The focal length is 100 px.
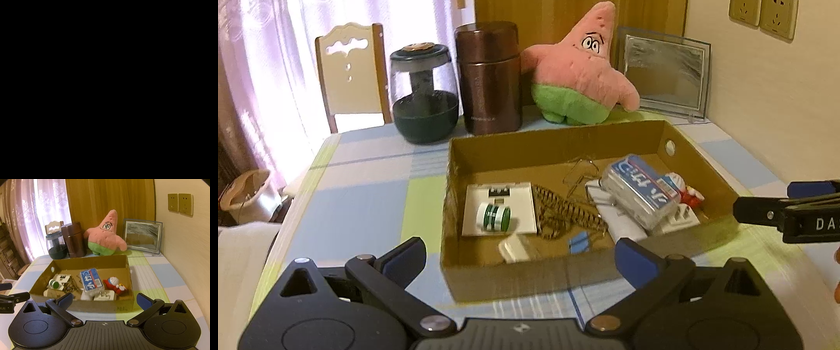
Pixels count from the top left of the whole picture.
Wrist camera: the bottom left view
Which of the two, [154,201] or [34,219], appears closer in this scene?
[154,201]

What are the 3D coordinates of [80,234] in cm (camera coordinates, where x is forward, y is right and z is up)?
(48.0, -12.8, 18.8)

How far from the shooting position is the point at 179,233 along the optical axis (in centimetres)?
30.1

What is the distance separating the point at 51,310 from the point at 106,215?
543mm

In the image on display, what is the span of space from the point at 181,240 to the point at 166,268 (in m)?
0.146

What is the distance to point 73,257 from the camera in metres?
0.531

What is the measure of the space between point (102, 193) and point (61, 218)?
1057 millimetres

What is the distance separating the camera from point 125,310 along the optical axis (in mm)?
246

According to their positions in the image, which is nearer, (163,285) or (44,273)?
(163,285)

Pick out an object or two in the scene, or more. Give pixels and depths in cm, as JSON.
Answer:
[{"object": "plug adapter", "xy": [105, 295], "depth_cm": 27.2}, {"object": "blue-labelled pack", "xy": [91, 280], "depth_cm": 28.0}, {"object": "cartoon figurine", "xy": [114, 284], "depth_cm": 29.5}, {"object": "cardboard box", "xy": [129, 273], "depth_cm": 29.1}]

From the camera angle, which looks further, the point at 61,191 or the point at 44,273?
the point at 61,191

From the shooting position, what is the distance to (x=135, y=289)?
12.49 inches

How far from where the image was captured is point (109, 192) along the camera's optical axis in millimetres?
411

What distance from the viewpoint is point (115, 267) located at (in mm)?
419

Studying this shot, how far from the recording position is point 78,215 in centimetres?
48.6

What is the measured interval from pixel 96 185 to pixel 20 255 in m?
2.087

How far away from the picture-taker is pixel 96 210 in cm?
47.2

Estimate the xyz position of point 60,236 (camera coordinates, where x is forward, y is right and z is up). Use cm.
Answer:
(48.4, -24.7, 18.6)
